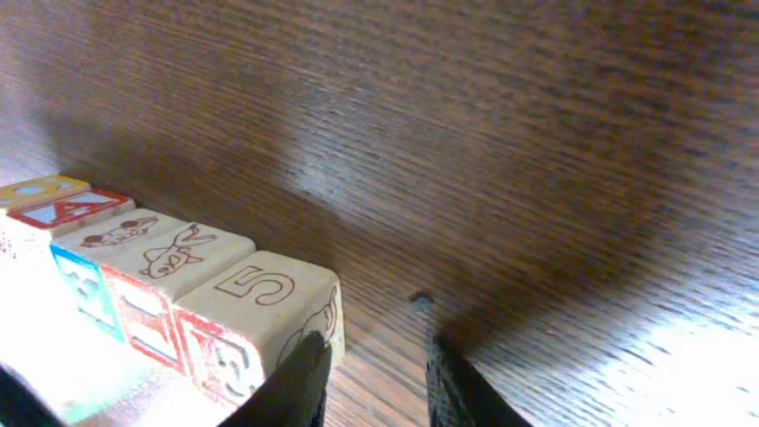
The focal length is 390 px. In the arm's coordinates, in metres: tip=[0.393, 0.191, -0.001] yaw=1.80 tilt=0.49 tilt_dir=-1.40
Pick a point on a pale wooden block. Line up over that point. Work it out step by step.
Pale wooden block: pixel (249, 314)
Spot straight below the gripper: (391, 331)
Gap right in the image ~ -0.024 m
Gap up in the image ~ 0.014 m
Image right, in the arm's axes = (cos(yaw), sin(yaw)) = (cos(1.80), sin(1.80)) = (-0.227, 0.974)
Image up, in the arm's axes = (-sin(yaw), cos(yaw)) = (-0.974, -0.227)
Move = gap right * image right + gap up * image up = -0.024 * (-0.227, 0.974) + 0.014 * (-0.974, -0.227) = (-0.008, -0.027) m
Goal = tip + move = (0.393, 0.191) + (-0.008, -0.027) = (0.385, 0.164) m
Length of the move = sqrt((-0.008)**2 + (-0.027)**2) = 0.028 m
Lined up before moving (within 0.02 m)? 0.028 >= 0.02, so no
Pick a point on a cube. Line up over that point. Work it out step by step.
Cube: pixel (96, 243)
Spot straight below the gripper: (391, 331)
Gap right in the image ~ -0.088 m
Gap up in the image ~ 0.015 m
Image right, in the arm's axes = (cos(yaw), sin(yaw)) = (cos(1.80), sin(1.80)) = (-0.227, 0.974)
Image up, in the arm's axes = (-sin(yaw), cos(yaw)) = (-0.974, -0.227)
Move = gap right * image right + gap up * image up = -0.088 * (-0.227, 0.974) + 0.015 * (-0.974, -0.227) = (0.005, -0.089) m
Goal = tip + move = (0.393, 0.191) + (0.005, -0.089) = (0.398, 0.102) m
Length of the move = sqrt(0.005**2 + (-0.089)**2) = 0.089 m
Lined up before moving (within 0.02 m)? 0.089 >= 0.02, so no
